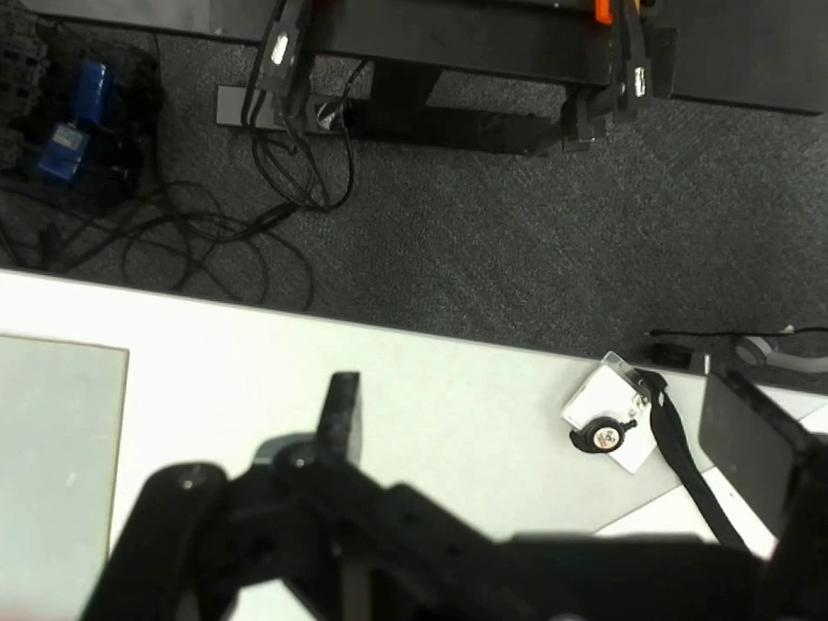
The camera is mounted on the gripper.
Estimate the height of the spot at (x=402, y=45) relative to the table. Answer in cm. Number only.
1.6
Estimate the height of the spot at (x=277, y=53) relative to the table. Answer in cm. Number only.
5.9
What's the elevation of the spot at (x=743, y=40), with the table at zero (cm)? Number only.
0.0
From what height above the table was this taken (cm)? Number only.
49.5
